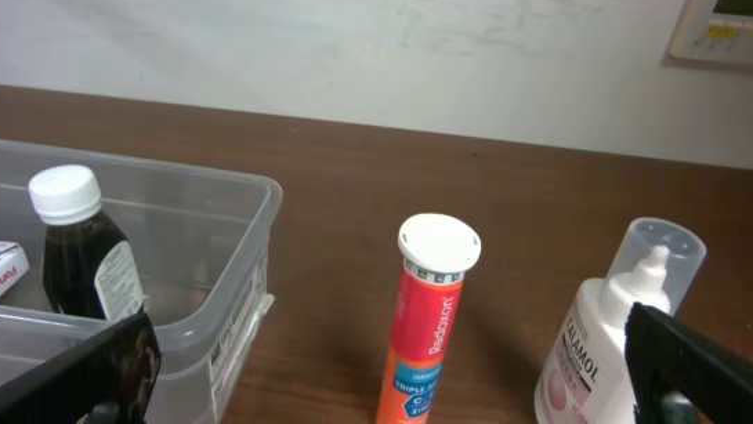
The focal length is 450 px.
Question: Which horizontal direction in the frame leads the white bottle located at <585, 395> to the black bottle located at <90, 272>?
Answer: left

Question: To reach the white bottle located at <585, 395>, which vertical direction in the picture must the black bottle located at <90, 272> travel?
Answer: down

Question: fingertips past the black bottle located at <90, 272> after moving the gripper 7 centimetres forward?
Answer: no

